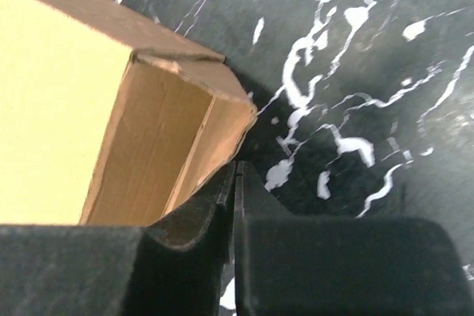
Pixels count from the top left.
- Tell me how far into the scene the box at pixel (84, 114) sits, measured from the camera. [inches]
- 4.2 inches
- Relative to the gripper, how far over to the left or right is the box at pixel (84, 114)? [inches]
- 1.7 inches left
